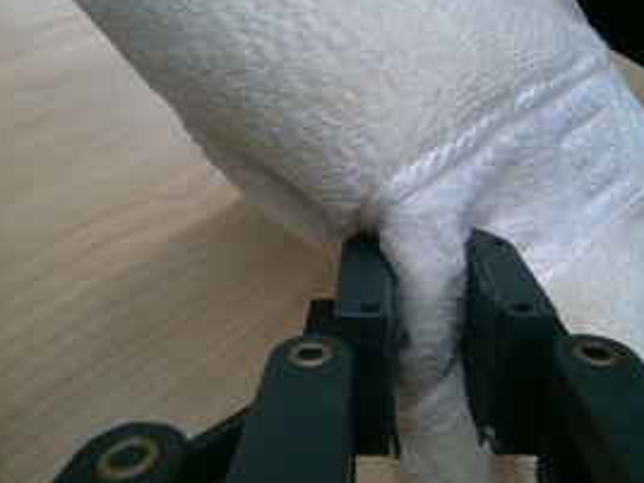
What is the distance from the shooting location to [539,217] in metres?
0.118

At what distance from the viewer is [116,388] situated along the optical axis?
0.632ft

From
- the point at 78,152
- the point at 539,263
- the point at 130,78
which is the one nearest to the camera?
the point at 539,263

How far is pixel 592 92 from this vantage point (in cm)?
13.0

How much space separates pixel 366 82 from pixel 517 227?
0.160 ft

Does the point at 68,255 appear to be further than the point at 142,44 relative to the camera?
Yes

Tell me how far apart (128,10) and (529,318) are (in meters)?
0.081

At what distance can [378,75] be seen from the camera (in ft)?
0.315

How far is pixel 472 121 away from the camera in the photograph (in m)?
0.104

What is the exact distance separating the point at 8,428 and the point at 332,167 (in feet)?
0.507

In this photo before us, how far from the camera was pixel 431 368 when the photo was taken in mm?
92

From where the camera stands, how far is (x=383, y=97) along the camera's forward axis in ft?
0.314

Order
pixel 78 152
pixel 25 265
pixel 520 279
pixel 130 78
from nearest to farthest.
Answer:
1. pixel 520 279
2. pixel 25 265
3. pixel 78 152
4. pixel 130 78

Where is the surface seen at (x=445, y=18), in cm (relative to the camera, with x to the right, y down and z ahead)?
(2.6, -4.6, 10.6)

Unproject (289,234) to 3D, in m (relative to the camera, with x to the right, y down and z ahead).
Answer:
(-0.014, -0.003, 0.244)

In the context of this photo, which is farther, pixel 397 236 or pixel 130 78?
pixel 130 78

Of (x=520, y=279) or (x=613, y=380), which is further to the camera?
(x=520, y=279)

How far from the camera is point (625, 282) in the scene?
11.9 centimetres

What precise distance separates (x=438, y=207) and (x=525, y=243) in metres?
0.032

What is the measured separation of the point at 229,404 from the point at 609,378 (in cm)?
15.4

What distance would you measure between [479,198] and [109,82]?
253 millimetres

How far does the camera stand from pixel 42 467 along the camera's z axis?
175 millimetres

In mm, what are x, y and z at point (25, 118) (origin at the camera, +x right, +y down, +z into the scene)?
(-145, -60, 270)
